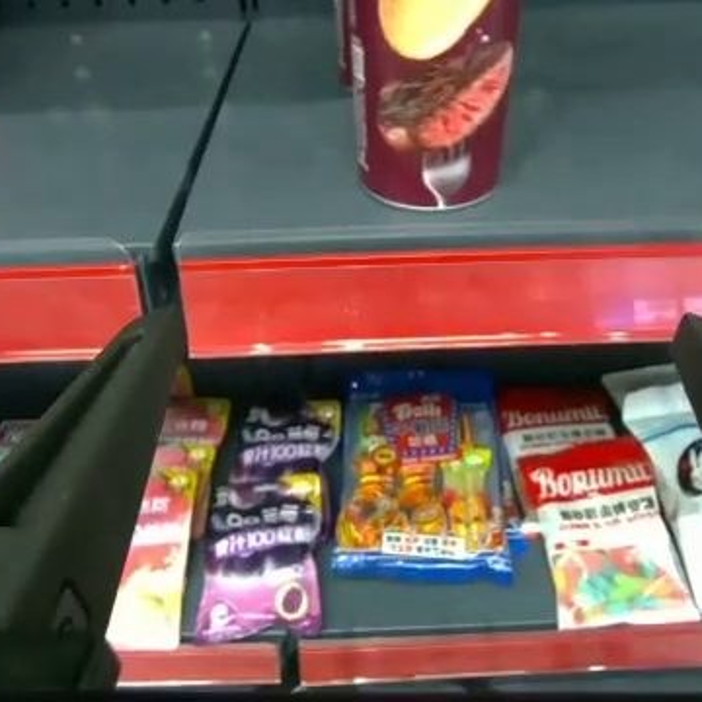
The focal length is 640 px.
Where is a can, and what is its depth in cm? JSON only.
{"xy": [433, 51], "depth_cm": 23.0}
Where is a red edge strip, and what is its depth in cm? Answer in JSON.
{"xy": [355, 662], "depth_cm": 56.0}
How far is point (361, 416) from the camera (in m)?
0.675
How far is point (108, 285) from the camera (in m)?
0.263
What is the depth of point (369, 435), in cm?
65.8
